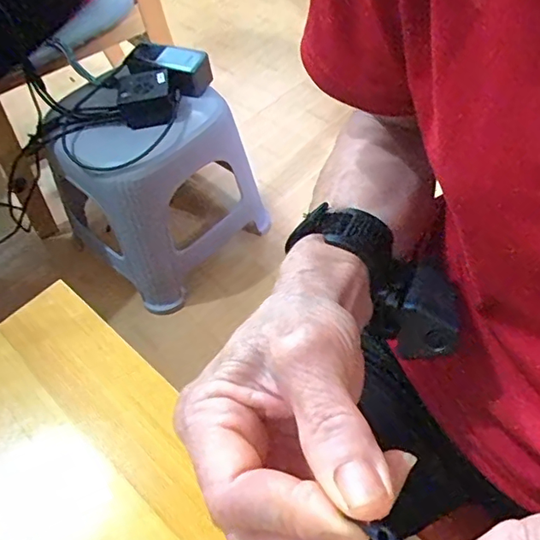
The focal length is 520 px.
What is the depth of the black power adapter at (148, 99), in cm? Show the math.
Edge pixels: (145, 71), (145, 128)
Physical size ≈ 8.8 cm
Size in pixels = 128 - 71 = 57 px
Distance = focal length * physical size / size in pixels = 520 * 8.8 / 57 = 80.3 cm
